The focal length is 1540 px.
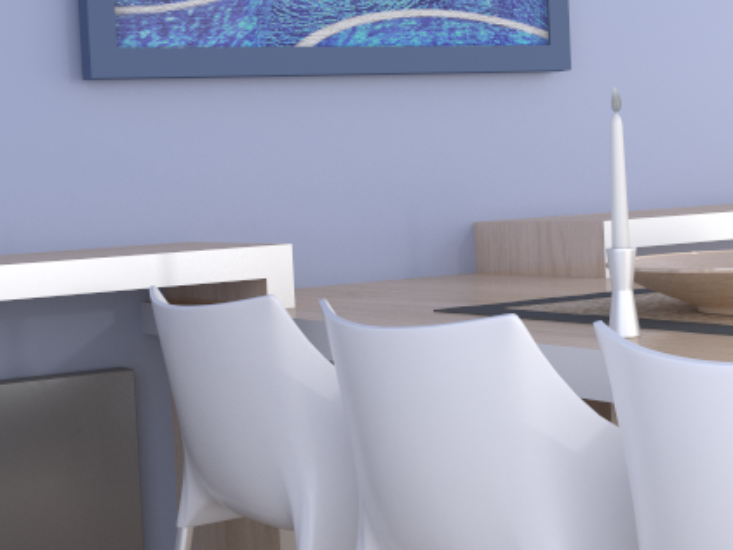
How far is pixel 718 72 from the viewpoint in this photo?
415 cm

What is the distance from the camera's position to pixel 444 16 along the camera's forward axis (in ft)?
11.8

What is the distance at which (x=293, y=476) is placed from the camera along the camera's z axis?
2343 mm

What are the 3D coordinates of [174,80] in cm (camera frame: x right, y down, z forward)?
(-41, -42, 331)

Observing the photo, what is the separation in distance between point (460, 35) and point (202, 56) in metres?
0.67

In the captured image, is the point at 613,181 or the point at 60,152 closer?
the point at 613,181

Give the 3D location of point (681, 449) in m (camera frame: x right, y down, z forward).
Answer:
(0.30, 0.17, 1.53)

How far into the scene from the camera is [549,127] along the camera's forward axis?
3.86 meters

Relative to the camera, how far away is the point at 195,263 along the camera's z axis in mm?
2843

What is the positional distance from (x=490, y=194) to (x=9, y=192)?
122 cm

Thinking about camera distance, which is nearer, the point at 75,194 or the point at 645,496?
the point at 645,496

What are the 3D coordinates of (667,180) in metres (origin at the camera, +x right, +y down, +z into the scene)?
(0.77, -0.24, 4.07)

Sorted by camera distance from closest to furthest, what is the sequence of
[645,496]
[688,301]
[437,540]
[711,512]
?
[711,512] → [645,496] → [437,540] → [688,301]

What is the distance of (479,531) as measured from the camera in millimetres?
1905

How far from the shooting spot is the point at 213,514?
2696mm

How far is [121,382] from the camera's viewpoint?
318 centimetres

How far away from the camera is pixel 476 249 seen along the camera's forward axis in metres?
3.75

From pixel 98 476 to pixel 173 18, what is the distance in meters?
0.97

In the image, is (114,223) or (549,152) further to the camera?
(549,152)

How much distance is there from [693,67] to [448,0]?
0.83m

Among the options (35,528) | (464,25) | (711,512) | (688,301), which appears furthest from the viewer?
(464,25)

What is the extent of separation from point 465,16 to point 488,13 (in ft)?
0.22

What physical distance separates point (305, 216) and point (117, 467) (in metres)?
0.73
